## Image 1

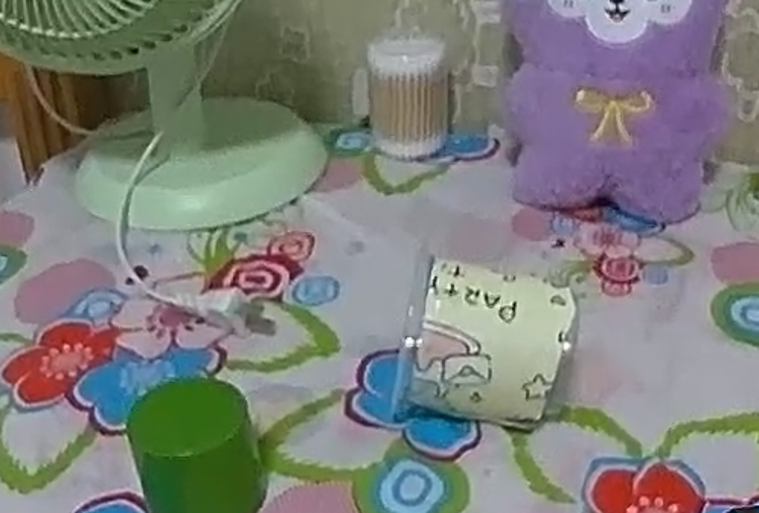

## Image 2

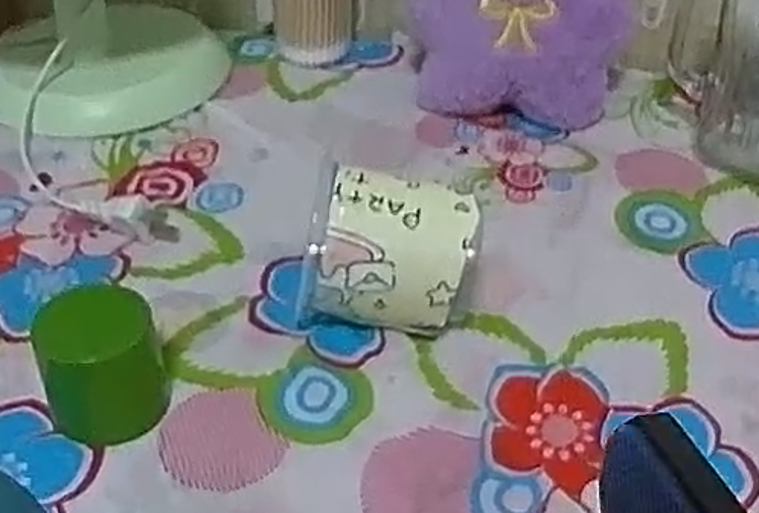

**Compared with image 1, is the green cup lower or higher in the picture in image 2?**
Higher.

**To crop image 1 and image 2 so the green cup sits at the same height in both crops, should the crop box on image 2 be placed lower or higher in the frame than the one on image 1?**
Higher.

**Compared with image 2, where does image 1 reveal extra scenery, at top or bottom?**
Top.

